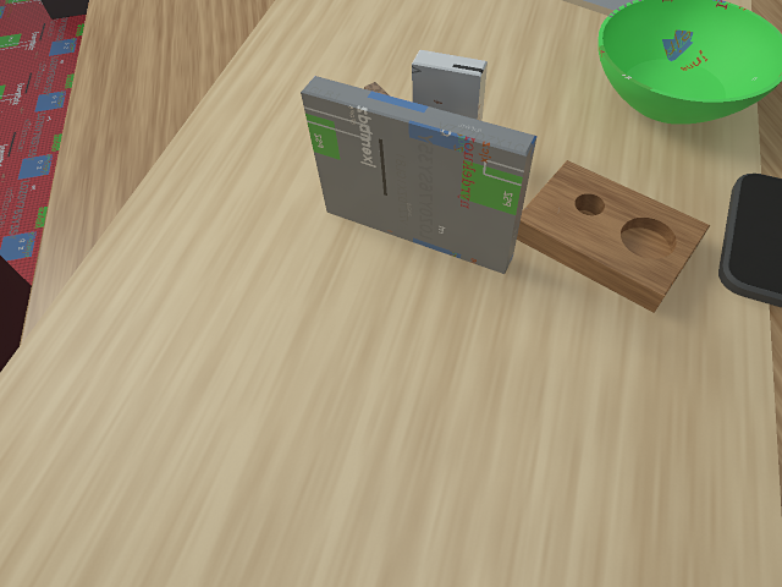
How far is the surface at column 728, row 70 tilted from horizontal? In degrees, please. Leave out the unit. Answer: 47
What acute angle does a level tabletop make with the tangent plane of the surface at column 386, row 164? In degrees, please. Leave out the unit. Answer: 90
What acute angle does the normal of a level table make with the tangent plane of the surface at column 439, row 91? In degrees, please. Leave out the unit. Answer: 0
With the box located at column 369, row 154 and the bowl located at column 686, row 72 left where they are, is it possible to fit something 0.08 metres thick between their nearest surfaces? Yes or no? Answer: yes
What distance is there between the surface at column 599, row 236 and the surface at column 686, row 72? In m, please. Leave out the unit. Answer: 0.15
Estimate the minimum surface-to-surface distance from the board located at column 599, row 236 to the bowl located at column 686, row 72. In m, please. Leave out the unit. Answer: 0.05
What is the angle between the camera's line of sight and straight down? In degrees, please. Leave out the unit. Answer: 34
